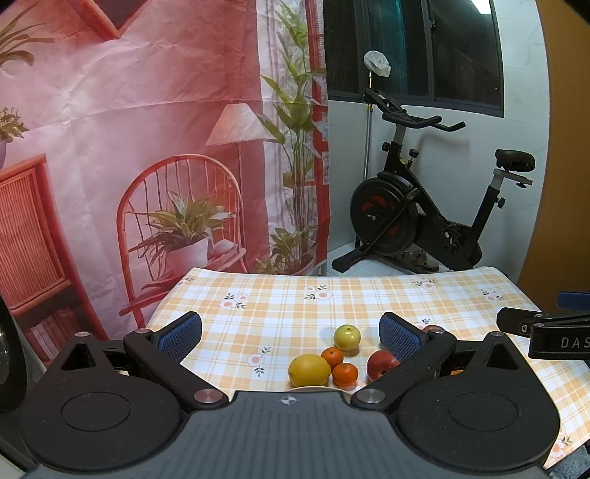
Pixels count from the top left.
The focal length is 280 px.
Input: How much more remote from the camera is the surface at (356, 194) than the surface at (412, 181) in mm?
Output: 301
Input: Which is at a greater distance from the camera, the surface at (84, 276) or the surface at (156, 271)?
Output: surface at (156, 271)
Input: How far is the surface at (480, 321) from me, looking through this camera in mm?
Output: 480
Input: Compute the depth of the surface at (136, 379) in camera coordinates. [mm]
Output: 58
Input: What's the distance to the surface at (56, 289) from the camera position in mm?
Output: 442
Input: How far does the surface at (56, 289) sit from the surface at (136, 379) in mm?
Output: 631
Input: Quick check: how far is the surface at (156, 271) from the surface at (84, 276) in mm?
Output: 209
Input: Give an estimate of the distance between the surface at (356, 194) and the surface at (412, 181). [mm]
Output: 390
